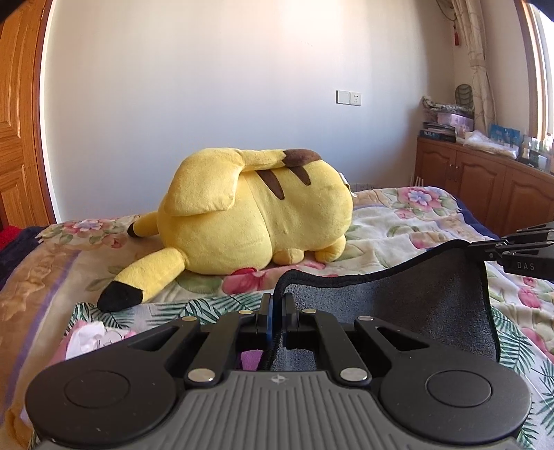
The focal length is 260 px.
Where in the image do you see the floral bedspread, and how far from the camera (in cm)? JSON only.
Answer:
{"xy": [398, 221], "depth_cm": 69.9}

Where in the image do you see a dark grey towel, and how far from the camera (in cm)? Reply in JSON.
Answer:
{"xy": [415, 304], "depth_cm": 21.0}

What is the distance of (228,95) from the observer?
1241mm

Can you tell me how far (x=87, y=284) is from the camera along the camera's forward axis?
38.8 cm

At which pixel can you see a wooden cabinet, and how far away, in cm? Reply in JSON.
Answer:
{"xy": [484, 179], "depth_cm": 106.7}

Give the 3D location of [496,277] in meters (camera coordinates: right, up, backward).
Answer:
(0.497, -0.087, -0.432)

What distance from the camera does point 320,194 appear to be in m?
0.475

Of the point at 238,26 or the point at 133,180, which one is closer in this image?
the point at 238,26

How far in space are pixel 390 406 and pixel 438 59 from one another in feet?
7.279

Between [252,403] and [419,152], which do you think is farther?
[419,152]

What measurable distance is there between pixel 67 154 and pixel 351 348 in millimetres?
1783

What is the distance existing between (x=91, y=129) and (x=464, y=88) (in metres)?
2.551

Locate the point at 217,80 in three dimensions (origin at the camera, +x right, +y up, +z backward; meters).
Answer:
(-0.344, 0.878, -1.188)

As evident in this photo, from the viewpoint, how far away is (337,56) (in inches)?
48.79

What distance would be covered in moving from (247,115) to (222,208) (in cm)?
112.1

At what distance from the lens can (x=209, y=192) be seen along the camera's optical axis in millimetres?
392

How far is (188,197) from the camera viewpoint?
379mm

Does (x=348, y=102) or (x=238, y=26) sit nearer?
(x=238, y=26)

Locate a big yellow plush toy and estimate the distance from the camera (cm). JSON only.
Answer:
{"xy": [257, 211], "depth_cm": 45.6}

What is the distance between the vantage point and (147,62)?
1034 mm

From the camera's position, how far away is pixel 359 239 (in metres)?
0.598
